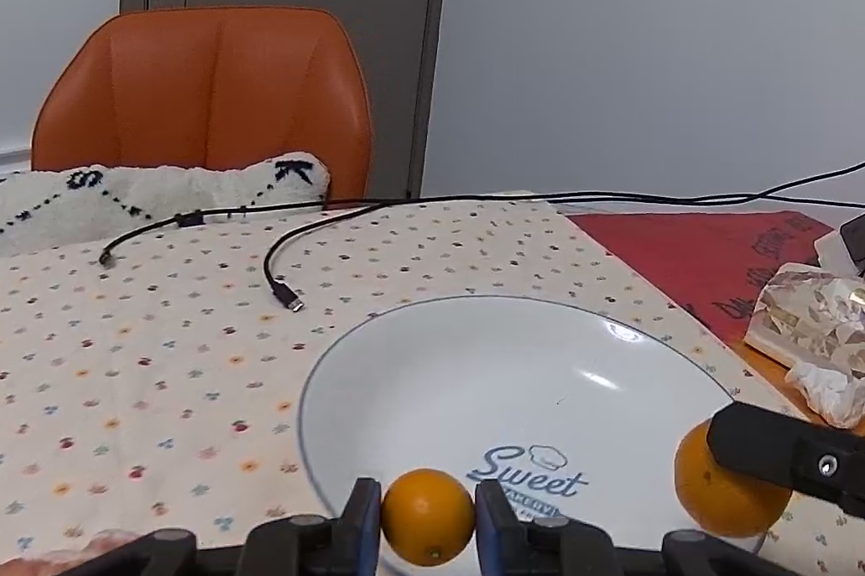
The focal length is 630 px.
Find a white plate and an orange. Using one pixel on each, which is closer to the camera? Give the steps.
White plate: pixel (565, 405), depth ≈ 31.2 cm
Orange: pixel (426, 506), depth ≈ 14.3 cm
Depths: 14.3 < 31.2
Closer: orange
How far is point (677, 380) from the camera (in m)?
0.301
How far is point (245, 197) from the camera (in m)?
0.707
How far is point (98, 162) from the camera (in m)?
0.723
